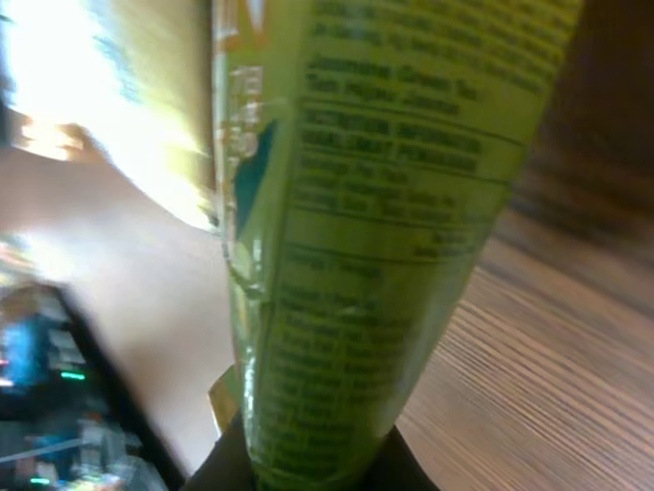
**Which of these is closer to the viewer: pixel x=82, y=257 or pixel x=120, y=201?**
Pixel x=120, y=201

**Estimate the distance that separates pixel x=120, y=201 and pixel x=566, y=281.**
About 308 millimeters

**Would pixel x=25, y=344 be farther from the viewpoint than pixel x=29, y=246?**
Nope

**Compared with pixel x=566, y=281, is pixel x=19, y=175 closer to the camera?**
Nope

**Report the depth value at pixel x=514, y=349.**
About 124 millimeters

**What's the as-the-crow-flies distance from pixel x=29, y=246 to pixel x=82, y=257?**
About 323 millimeters

